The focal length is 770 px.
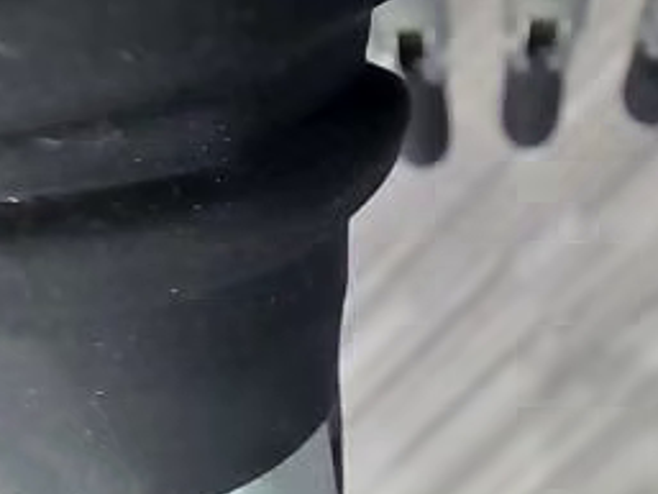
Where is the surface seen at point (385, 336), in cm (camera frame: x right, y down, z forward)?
(4.2, 6.6, 57.3)

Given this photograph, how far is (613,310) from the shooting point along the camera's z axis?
1.587ft

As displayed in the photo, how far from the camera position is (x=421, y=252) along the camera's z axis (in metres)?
0.558

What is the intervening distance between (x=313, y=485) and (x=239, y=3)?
0.068 metres

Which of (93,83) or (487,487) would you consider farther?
(487,487)

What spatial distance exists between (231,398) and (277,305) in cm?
1.1

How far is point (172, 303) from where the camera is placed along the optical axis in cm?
7.0

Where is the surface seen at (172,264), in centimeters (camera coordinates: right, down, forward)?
(-1.2, 0.1, 6.5)

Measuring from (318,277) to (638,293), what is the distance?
0.446 m

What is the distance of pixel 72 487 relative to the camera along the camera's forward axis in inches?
3.35

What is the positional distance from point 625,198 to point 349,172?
1.497 feet

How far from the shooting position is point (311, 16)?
0.187 ft

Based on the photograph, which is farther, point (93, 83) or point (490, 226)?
point (490, 226)

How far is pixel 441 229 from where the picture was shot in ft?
1.802

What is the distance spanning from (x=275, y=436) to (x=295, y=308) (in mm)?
19

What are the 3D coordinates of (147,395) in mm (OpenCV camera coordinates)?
(-16, 14, 77)

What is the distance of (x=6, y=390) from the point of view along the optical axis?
7.8cm

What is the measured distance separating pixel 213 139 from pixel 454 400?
50.5 cm

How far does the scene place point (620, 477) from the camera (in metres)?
0.481

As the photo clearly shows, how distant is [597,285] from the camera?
0.489 metres
